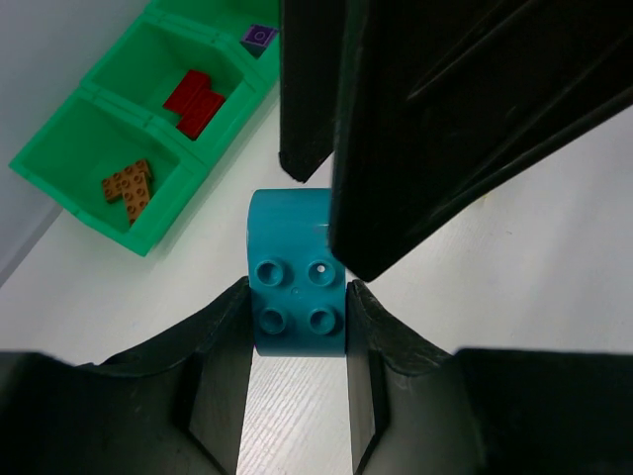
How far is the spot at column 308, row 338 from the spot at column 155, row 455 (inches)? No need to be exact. approx 3 in
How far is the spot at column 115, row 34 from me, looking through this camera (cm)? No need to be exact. Around 48 cm.
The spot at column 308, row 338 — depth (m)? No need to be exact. Looks like 0.13 m.
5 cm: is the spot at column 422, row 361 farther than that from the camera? yes
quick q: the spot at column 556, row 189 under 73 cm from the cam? yes
